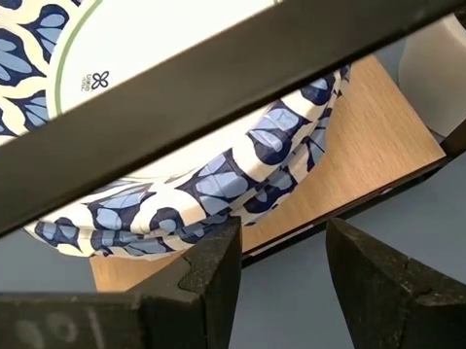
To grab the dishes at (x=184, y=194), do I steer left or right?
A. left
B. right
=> A
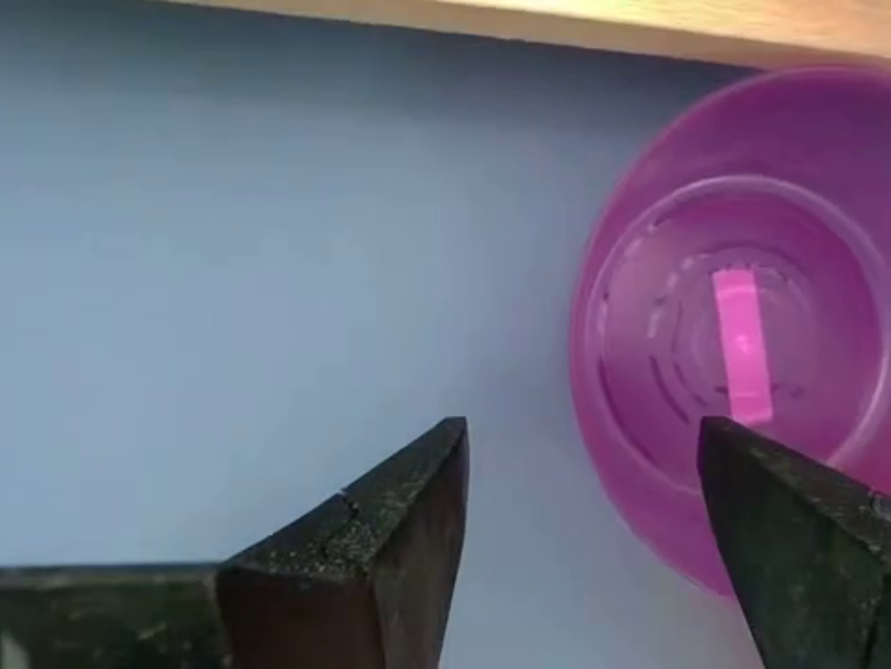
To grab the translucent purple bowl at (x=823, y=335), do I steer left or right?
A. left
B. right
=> B
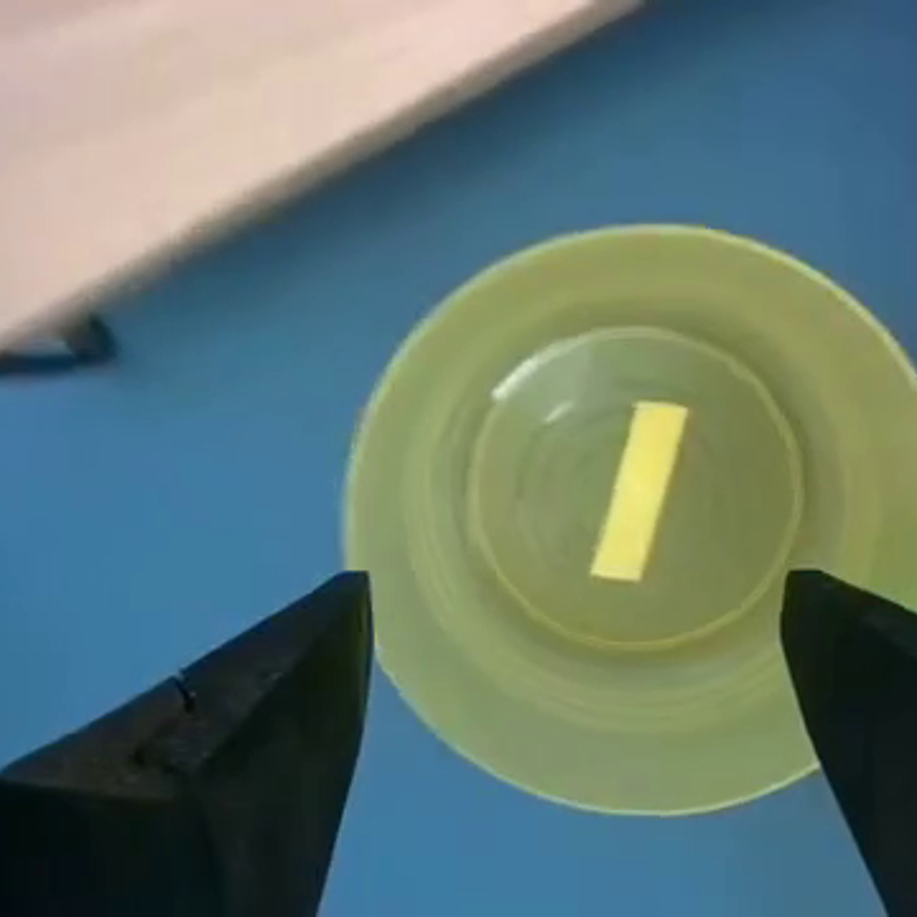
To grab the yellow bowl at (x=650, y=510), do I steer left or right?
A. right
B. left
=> A
